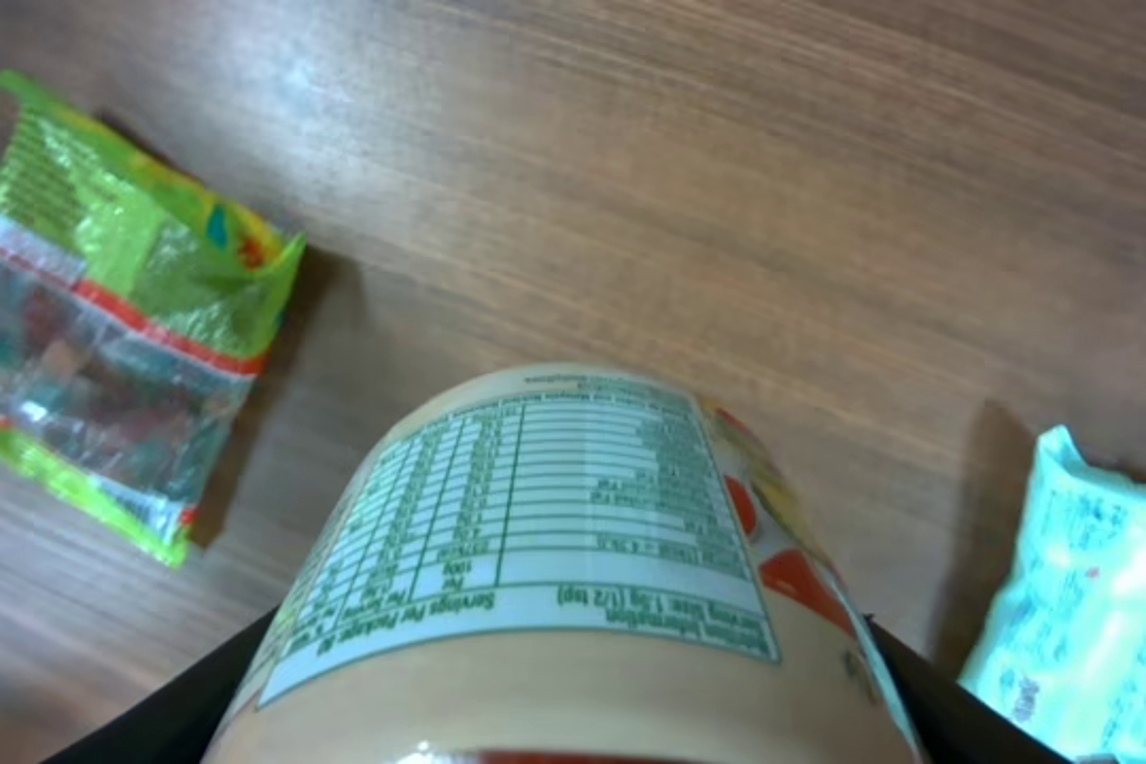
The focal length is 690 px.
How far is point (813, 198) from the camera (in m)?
0.27
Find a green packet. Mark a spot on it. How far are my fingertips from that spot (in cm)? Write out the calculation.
Where the fingertips would meet: at (569, 632), depth ≈ 9.5 cm
Green packet: at (122, 274), depth ≈ 28.1 cm
Forward = object depth − fingertip depth = 28.1 − 9.5 = 18.6 cm
Right of the fingertips ≈ -18.5 cm
Down from the fingertips ≈ -7.8 cm
Total distance = √(forward² + right² + down²) = √(18.6² + (-18.5)² + (-7.8)²) = 27.4 cm
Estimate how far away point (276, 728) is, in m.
0.06
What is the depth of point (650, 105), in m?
0.28
